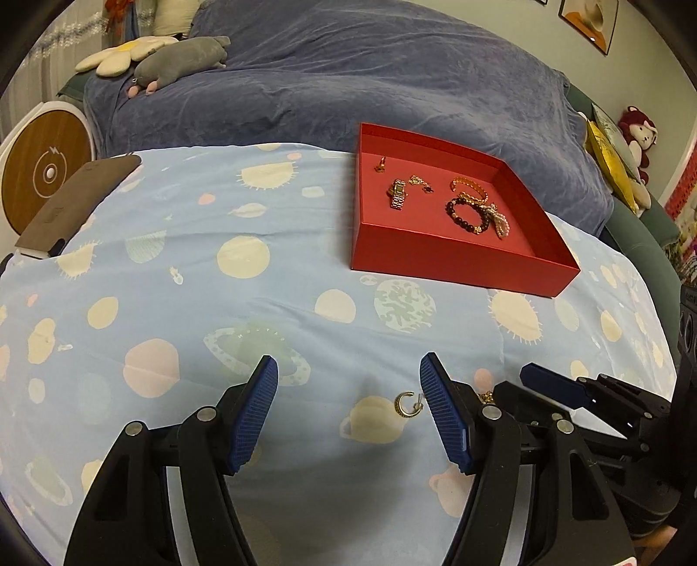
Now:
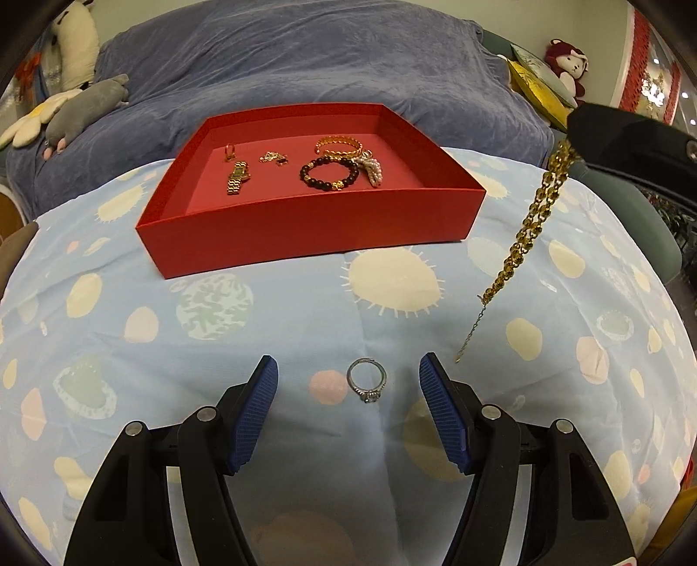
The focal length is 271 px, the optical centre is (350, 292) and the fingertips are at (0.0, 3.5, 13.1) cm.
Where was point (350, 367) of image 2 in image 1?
[495, 370]
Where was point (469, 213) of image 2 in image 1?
[564, 282]
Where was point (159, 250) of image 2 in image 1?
[362, 246]
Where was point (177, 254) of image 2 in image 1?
[374, 254]
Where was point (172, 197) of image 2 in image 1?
[363, 201]
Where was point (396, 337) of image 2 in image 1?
[519, 355]
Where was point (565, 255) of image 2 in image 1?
[610, 324]
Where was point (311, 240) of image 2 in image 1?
[463, 273]
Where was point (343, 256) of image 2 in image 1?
[487, 291]
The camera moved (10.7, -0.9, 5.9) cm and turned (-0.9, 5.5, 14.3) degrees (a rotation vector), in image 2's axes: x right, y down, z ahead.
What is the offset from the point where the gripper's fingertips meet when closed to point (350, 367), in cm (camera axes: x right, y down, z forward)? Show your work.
In image 1: (495, 370)
Lens distortion: too large to triangulate
Depth ≈ 13.7 cm
Right of the camera = (x - centre x) × depth / focal length = (350 - 350) × 13.7 / 271 = 0.0 cm
Down from the camera = (y - centre y) × depth / focal length = (367 - 292) × 13.7 / 271 = 3.8 cm
From the fingertips = (right, down, depth) - fingertips = (0.0, 3.8, 13.7) - (0.0, 3.5, 13.1) = (0.0, 0.3, 0.6) cm
Between the fingers? maybe
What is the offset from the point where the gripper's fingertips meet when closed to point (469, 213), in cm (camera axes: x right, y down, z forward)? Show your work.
In image 1: (564, 282)
Lens distortion: too large to triangulate
Depth ≈ 18.1 cm
Right of the camera ≈ 8.9 cm
Down from the camera ≈ -5.9 cm
From the fingertips = (right, down, depth) - fingertips = (8.9, -5.9, 18.1) - (0.0, 3.5, 13.1) = (8.9, -9.4, 5.0) cm
Between the fingers? no
